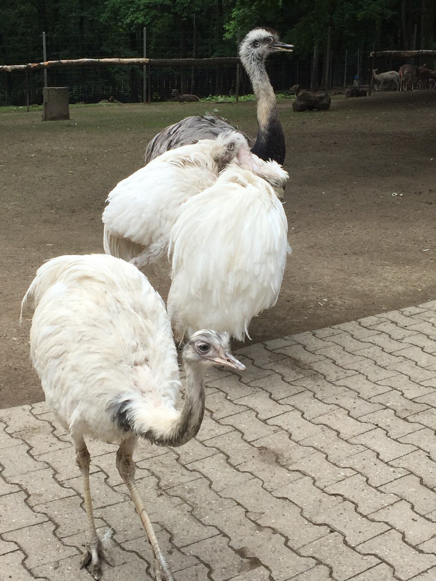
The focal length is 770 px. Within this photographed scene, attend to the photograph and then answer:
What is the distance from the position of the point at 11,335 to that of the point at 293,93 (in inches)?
810

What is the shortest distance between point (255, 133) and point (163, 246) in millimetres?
9476

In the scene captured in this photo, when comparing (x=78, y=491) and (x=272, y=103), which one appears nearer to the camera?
(x=78, y=491)

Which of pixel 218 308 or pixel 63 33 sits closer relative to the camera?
pixel 218 308

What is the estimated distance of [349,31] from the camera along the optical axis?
30082mm

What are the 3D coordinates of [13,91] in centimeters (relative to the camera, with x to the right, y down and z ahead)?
(-726, -706, 2708)

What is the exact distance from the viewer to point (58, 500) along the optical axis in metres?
3.71

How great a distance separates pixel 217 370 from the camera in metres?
5.20

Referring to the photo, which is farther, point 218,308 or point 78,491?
point 218,308

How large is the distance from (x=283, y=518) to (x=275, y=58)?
24.9m

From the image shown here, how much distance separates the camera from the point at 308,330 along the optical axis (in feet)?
18.9

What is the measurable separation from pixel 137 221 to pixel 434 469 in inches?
98.1

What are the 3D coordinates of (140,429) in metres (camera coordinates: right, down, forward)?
(-0.30, 0.53, 2.92)

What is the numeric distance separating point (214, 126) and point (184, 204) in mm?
2373

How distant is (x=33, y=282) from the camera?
3.80 meters

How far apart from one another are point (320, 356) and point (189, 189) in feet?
4.78

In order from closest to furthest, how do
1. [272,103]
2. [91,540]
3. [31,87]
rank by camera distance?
[91,540] → [272,103] → [31,87]

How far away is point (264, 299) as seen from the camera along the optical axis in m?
4.81

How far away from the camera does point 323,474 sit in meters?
3.91

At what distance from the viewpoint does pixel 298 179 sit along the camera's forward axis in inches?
420

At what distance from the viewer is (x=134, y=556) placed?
11.0 feet

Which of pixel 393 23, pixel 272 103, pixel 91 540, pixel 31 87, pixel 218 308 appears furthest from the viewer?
pixel 393 23

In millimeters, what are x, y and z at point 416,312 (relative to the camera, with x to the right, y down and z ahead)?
(1546, 171, 5982)
